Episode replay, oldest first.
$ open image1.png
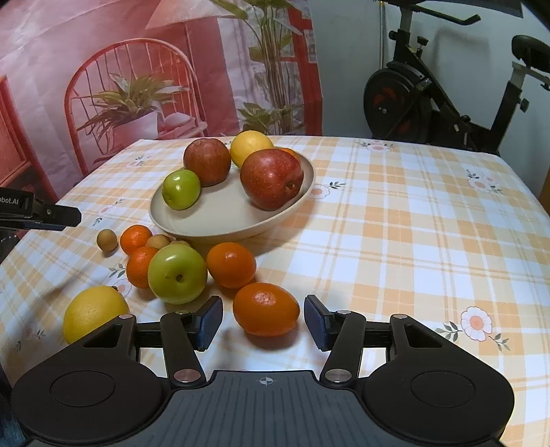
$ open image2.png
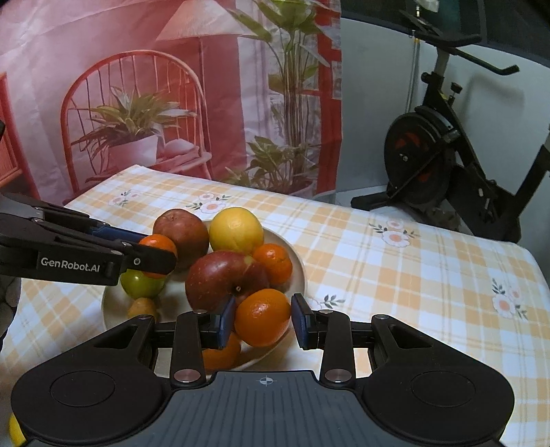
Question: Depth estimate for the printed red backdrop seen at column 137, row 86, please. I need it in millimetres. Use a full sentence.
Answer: In camera coordinates, the printed red backdrop seen at column 137, row 86 has a depth of 510 mm.

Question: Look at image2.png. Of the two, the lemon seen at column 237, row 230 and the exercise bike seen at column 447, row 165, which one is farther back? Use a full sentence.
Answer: As for the lemon seen at column 237, row 230 and the exercise bike seen at column 447, row 165, the farther away is the exercise bike.

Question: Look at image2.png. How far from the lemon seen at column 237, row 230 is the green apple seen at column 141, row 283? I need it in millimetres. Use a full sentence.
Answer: The green apple seen at column 141, row 283 and the lemon seen at column 237, row 230 are 105 mm apart.

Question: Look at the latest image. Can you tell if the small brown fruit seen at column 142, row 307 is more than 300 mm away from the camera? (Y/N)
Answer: N

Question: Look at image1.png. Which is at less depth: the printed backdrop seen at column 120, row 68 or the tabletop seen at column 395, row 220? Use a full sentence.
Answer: Comparing the printed backdrop seen at column 120, row 68 with the tabletop seen at column 395, row 220, the nearer to the camera is the tabletop.

